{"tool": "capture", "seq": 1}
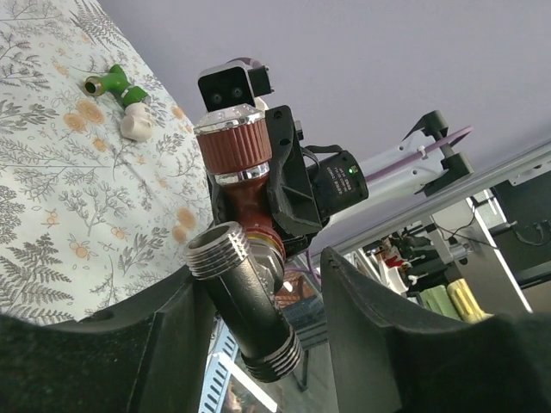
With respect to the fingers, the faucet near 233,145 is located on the left.
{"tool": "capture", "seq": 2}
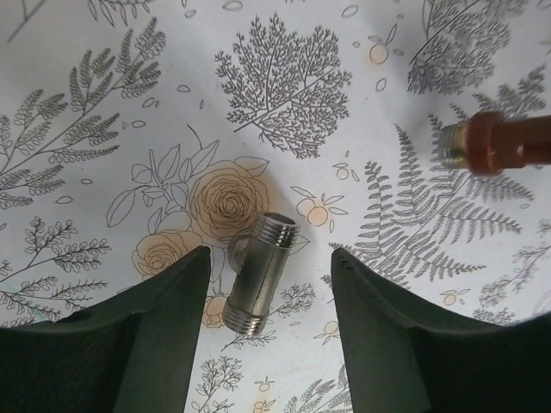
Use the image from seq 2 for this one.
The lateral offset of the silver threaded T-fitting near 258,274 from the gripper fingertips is 4 mm to the left.
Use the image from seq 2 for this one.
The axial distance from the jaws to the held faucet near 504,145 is 20 mm.
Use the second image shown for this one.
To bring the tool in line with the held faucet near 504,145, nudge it right.
